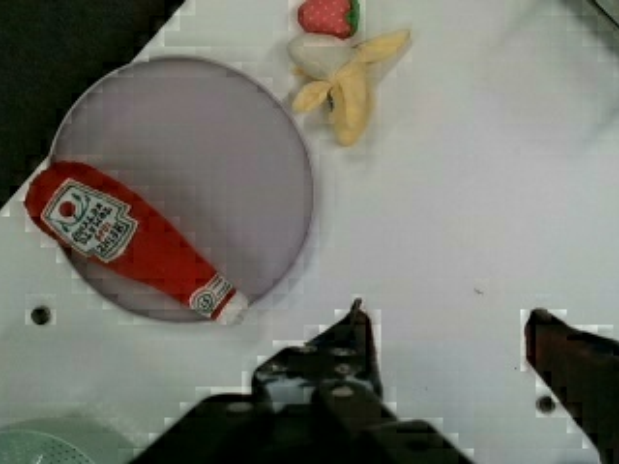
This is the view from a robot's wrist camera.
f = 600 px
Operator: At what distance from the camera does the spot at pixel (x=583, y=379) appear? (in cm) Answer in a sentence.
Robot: The spot at pixel (x=583, y=379) has a depth from the camera of 13.8 cm.
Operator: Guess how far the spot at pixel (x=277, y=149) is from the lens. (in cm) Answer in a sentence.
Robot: The camera is separated from the spot at pixel (x=277, y=149) by 55.2 cm.
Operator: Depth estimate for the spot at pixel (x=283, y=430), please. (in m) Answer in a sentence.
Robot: In camera coordinates, the spot at pixel (x=283, y=430) has a depth of 0.106 m.
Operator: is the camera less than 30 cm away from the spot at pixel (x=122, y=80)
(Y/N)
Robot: N
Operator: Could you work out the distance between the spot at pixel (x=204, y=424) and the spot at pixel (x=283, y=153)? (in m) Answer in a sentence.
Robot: In the real scene, the spot at pixel (x=204, y=424) and the spot at pixel (x=283, y=153) are separated by 0.465 m, point to point.
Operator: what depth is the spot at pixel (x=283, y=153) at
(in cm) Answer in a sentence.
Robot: The estimated depth of the spot at pixel (x=283, y=153) from the camera is 55.1 cm.
